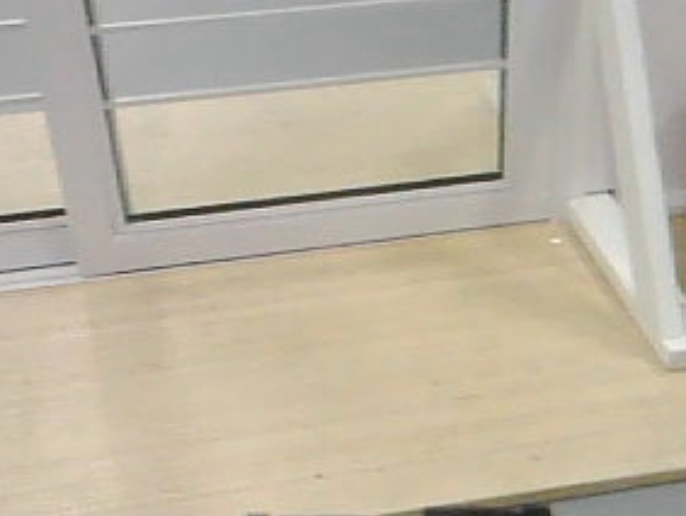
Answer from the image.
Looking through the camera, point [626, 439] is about 143.0 centimetres away.
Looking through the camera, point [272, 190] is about 180.2 centimetres away.
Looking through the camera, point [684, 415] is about 146.1 centimetres away.
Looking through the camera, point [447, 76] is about 175.3 centimetres away.
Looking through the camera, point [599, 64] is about 176.6 centimetres away.
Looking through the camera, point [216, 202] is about 179.6 centimetres away.
